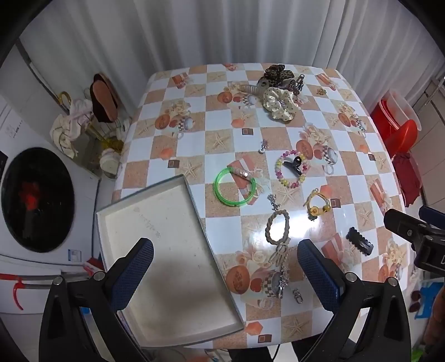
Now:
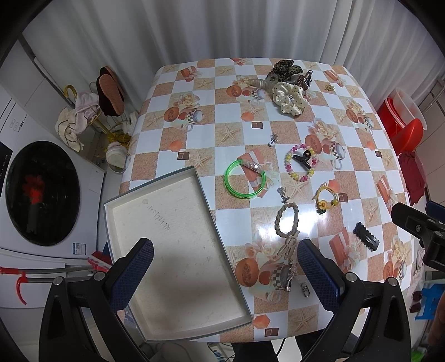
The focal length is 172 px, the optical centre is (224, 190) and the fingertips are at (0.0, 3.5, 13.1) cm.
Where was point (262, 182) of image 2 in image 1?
[252, 189]
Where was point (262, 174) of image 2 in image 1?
[252, 181]
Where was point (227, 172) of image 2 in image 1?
[217, 180]
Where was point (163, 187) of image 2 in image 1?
[154, 196]
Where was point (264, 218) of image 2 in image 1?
[254, 225]
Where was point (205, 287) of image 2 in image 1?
[197, 294]
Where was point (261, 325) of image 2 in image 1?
[254, 332]
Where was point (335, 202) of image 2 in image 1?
[327, 207]
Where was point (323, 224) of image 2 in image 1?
[315, 230]
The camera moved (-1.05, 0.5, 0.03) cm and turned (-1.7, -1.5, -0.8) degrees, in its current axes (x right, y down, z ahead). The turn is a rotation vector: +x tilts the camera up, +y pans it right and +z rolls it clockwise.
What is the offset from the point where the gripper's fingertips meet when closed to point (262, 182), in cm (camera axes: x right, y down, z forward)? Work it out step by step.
Match in image 1: (252, 189)
Lens distortion: small
Without the rotation = (252, 189) rotated by (1.7, 1.5, 0.8) degrees = (257, 184)
Disparity in x = 257 - 262 = -5 px, too small to triangulate
Depth ≈ 31.3 cm
Right of the camera = (x - centre x) * depth / focal length = (262 - 224) * 31.3 / 172 = 6.9 cm
Down from the camera = (y - centre y) * depth / focal length = (182 - 190) * 31.3 / 172 = -1.5 cm
Offset = (right, down, depth) - fingertips = (6.9, -1.5, 31.3) - (0.0, 3.5, 13.1) = (6.9, -5.0, 18.2) cm
Between the fingers? no
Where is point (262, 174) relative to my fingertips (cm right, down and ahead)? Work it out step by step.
Match in image 1: (252, 181)
Lens distortion: small
Without the rotation = (252, 181) rotated by (1.7, 1.5, 0.8) degrees = (257, 176)
Disparity in x = 257 - 262 = -5 px, too small to triangulate
Depth ≈ 31.5 cm
Right of the camera = (x - centre x) * depth / focal length = (262 - 224) * 31.5 / 172 = 7.0 cm
Down from the camera = (y - centre y) * depth / focal length = (174 - 190) * 31.5 / 172 = -2.9 cm
Offset = (right, down, depth) - fingertips = (7.0, -2.9, 31.5) - (0.0, 3.5, 13.1) = (7.0, -6.4, 18.4) cm
Between the fingers? no
